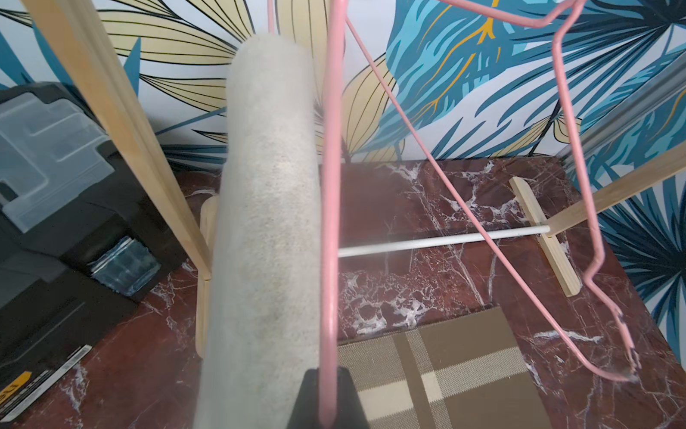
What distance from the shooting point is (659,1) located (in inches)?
16.70

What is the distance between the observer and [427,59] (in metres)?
0.415

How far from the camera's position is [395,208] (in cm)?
52.9

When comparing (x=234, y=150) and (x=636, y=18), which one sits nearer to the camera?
(x=234, y=150)

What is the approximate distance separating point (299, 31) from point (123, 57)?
201 mm

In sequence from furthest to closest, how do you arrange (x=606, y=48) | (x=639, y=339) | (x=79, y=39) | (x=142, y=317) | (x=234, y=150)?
(x=639, y=339) → (x=606, y=48) → (x=142, y=317) → (x=234, y=150) → (x=79, y=39)

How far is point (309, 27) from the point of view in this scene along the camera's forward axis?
1.107 ft

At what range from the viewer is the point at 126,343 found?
346mm

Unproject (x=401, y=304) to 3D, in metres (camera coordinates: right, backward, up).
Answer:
(0.089, -0.454, -0.130)

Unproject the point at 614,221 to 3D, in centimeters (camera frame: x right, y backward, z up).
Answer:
(57.5, -65.5, -1.4)

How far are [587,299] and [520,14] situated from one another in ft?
1.489

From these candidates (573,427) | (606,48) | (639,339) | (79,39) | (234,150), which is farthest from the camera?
(639,339)

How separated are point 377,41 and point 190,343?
1.431 feet

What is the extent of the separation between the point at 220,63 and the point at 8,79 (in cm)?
23.0

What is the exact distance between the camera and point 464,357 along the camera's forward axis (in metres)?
0.433

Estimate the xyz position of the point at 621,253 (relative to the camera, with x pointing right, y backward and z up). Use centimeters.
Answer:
(58.2, -64.7, -7.6)

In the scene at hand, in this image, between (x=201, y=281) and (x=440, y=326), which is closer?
(x=201, y=281)

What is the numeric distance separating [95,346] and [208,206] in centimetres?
21.5

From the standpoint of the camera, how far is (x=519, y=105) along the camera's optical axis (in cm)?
54.1

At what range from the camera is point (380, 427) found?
36.7 centimetres

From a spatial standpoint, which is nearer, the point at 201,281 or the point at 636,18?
the point at 201,281

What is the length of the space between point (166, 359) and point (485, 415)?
1.415 feet

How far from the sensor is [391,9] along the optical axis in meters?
0.343
